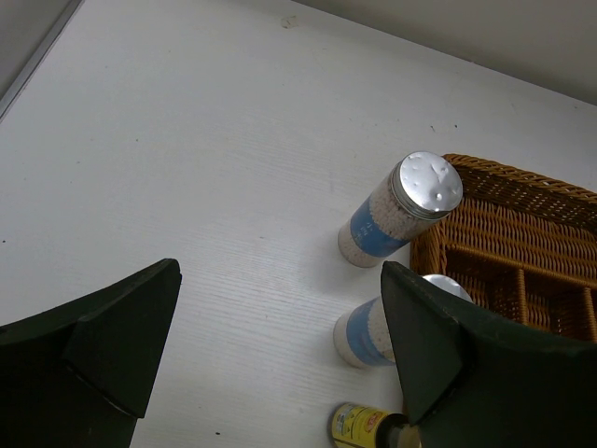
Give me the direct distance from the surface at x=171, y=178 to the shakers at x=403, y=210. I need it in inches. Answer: 10.0 in
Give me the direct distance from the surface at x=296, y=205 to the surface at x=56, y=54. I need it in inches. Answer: 13.6 in
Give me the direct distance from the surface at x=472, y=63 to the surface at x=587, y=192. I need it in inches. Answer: 10.8 in
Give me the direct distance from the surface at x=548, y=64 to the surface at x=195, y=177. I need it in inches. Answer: 23.5 in
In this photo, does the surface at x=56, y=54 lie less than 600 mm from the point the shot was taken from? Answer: Yes
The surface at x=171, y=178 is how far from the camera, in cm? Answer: 40.8 cm
